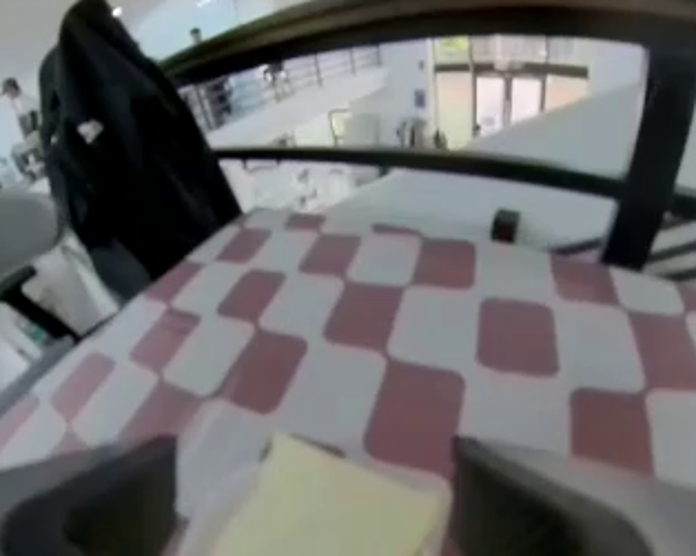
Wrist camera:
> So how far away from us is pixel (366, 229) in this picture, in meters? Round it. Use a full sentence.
Looking through the camera, pixel (366, 229) is about 0.43 m away.
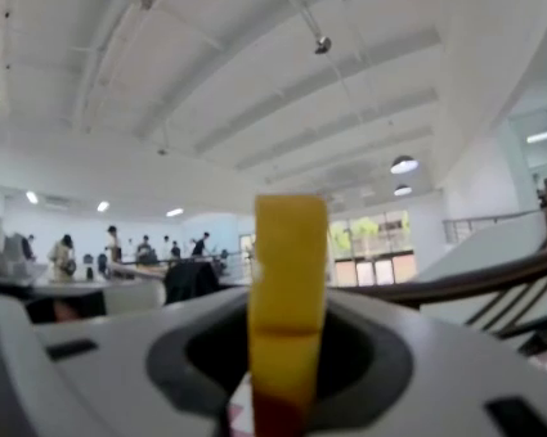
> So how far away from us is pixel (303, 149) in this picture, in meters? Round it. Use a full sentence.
Looking through the camera, pixel (303, 149) is about 3.75 m away.
